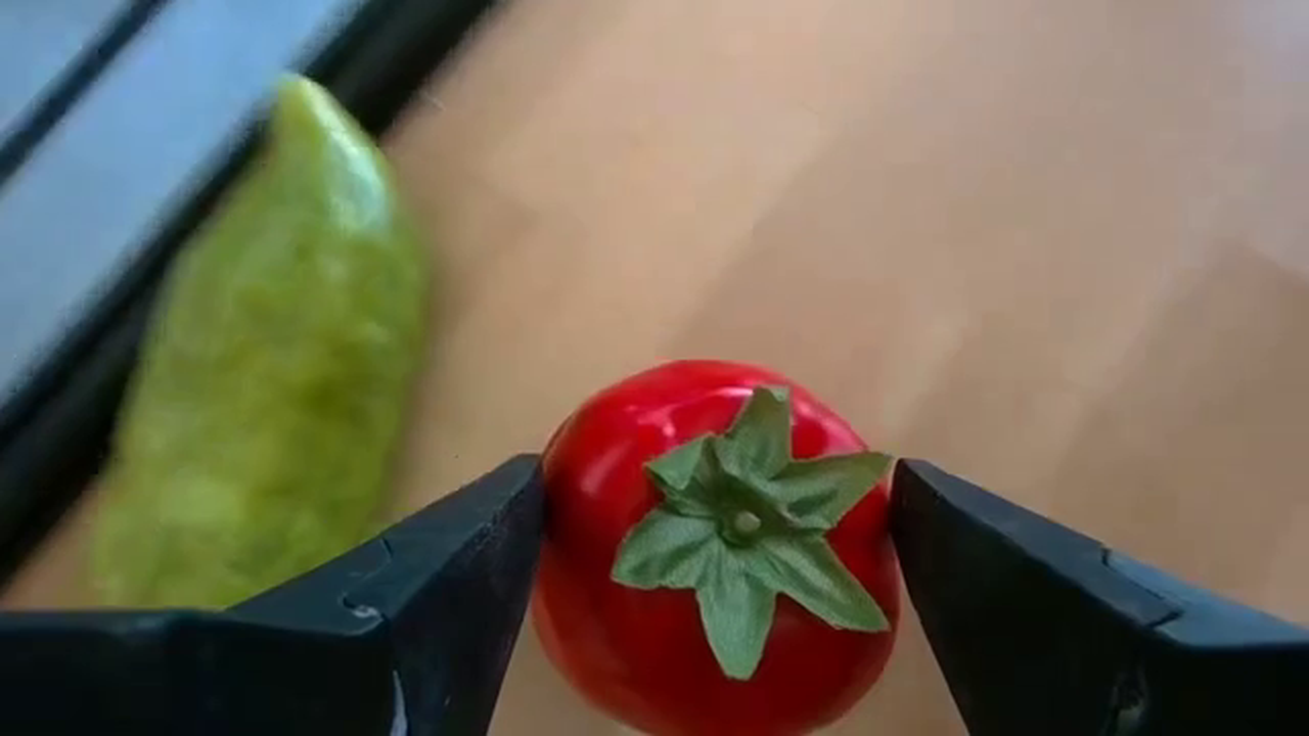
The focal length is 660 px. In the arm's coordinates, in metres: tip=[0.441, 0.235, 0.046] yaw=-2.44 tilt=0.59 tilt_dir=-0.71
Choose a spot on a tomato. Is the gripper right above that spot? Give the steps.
Tomato: pixel (708, 542)
Spot straight below the gripper: (721, 489)
Gap right in the image ≈ -0.001 m
Gap up in the image ≈ -0.008 m
Image right, in the arm's axes = (cos(yaw), sin(yaw)) = (cos(-2.44), sin(-2.44)) = (-0.764, -0.645)
Image up, in the arm's axes = (-sin(yaw), cos(yaw)) = (0.645, -0.764)
Move = gap right · image right + gap up · image up = -0.001 · (-0.764, -0.645) + (-0.008) · (0.645, -0.764) = (-0.004, 0.007) m
Goal = tip + move = (0.441, 0.235) + (-0.004, 0.007) = (0.437, 0.242) m
Distance to move = √((-0.004)² + 0.007²) = 0.008 m
Lined up (within 0.02 m)? 0.008 < 0.02, so yes
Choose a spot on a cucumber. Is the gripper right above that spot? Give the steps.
Cucumber: pixel (246, 369)
Spot straight below the gripper: (721, 489)
Gap right in the image ≈ -0.098 m
Gap up in the image ≈ 0.027 m
Image right, in the arm's axes = (cos(yaw), sin(yaw)) = (cos(-2.44), sin(-2.44)) = (-0.764, -0.645)
Image up, in the arm's axes = (-sin(yaw), cos(yaw)) = (0.645, -0.764)
Move = gap right · image right + gap up · image up = -0.098 · (-0.764, -0.645) + 0.027 · (0.645, -0.764) = (0.092, 0.043) m
Goal = tip + move = (0.441, 0.235) + (0.092, 0.043) = (0.533, 0.278) m
Distance to move = √(0.092² + 0.043²) = 0.102 m
Lined up (within 0.02 m)? 0.102 ≥ 0.02, so no
